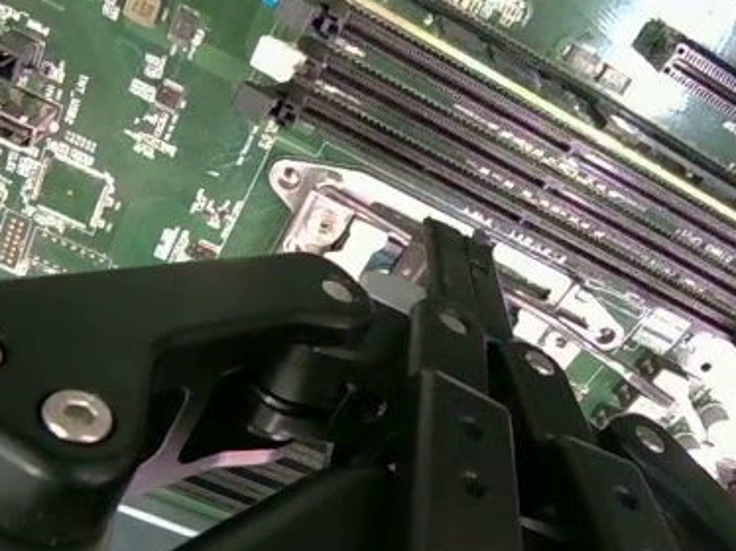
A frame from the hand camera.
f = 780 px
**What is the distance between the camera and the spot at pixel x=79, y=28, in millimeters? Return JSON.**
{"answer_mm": 174}

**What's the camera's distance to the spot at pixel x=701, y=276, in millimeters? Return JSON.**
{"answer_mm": 194}

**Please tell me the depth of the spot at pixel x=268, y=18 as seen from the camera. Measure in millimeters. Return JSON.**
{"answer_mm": 172}

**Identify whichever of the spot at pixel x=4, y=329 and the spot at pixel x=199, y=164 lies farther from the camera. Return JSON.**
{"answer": "spot at pixel x=199, y=164"}

